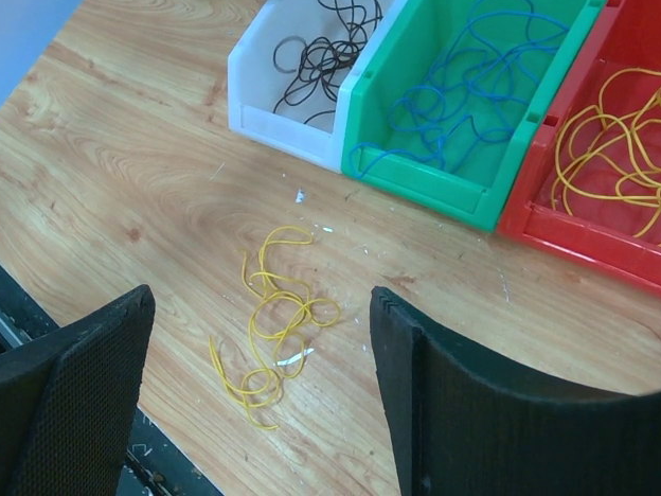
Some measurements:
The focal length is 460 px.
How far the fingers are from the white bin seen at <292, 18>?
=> 339 millimeters
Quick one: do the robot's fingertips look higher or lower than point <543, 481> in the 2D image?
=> higher
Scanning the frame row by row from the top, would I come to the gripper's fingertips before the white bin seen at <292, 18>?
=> no
